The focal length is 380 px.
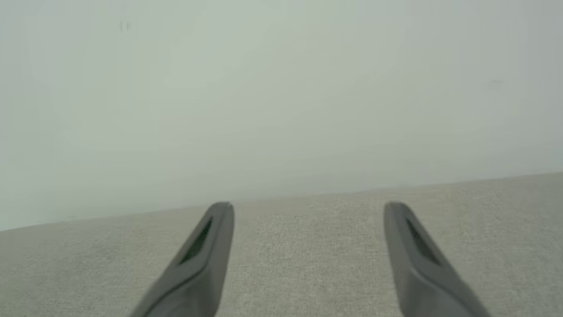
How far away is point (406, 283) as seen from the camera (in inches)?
3.17

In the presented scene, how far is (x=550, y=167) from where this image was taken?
0.574 meters

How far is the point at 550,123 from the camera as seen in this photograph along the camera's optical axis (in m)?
0.550

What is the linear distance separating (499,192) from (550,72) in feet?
0.813

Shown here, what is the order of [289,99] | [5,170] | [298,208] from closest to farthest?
[298,208], [289,99], [5,170]

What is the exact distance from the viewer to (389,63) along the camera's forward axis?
1.864ft

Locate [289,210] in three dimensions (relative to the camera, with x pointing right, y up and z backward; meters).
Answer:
(0.010, -0.065, -0.466)

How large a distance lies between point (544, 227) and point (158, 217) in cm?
47.3

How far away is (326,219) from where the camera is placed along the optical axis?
1.398 ft

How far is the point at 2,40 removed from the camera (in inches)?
27.23

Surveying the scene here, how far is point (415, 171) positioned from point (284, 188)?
0.231m

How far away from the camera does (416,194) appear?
1.436 feet

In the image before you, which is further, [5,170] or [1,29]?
[5,170]

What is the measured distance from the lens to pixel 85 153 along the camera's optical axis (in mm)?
752

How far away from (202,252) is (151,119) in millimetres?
644

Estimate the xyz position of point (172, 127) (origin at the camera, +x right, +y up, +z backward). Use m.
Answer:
(-0.192, 0.055, -0.688)

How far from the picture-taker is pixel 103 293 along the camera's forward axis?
38.7 cm

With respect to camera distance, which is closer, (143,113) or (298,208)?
(298,208)

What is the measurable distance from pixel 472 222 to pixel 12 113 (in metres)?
0.821

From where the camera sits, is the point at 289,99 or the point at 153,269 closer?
the point at 153,269

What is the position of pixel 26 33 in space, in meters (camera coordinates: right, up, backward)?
(-0.434, 0.212, -0.676)

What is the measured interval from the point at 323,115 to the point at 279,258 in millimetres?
307

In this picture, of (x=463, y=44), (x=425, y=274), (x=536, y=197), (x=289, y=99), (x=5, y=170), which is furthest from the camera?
(x=5, y=170)
